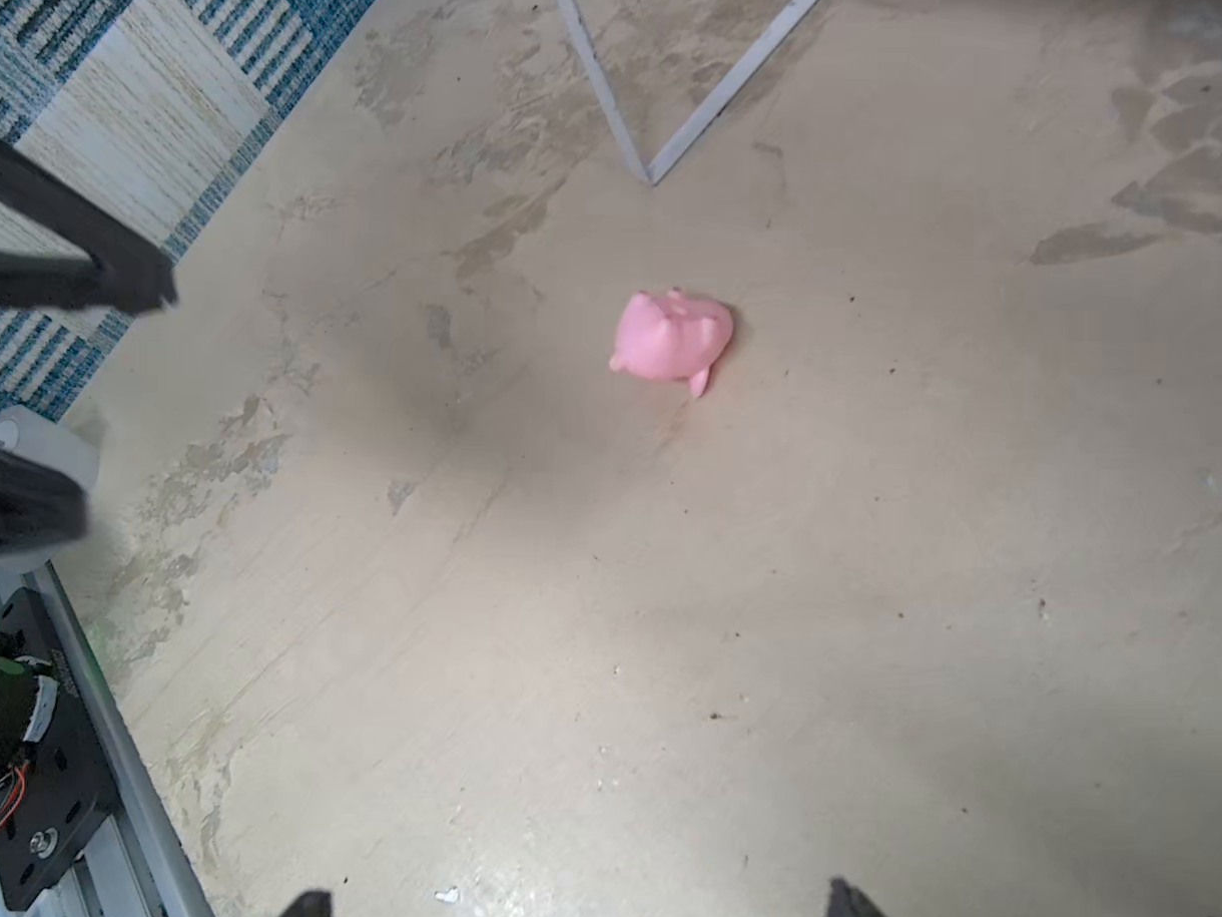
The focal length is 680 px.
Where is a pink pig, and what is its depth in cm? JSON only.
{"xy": [672, 331], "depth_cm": 24.0}
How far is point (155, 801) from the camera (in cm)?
32.6
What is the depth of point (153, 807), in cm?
32.5
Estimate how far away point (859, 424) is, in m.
0.233
